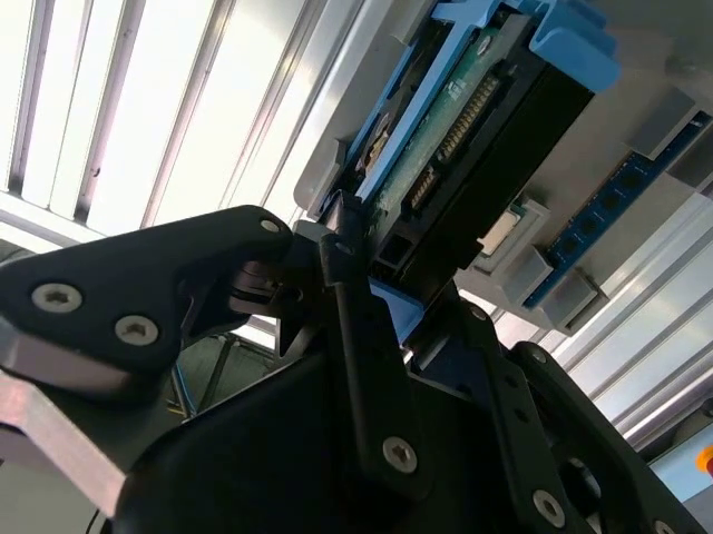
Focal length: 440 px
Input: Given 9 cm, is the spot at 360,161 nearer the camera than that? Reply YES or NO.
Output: NO.
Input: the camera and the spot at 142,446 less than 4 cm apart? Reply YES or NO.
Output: NO.
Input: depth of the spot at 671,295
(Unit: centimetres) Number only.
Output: 30.6
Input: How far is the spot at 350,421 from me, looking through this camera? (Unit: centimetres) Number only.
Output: 6.8
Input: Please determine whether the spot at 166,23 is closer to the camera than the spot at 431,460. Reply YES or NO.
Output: NO.
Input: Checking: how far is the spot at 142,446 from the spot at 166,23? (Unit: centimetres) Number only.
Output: 23.1
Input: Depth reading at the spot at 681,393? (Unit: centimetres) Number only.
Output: 35.6
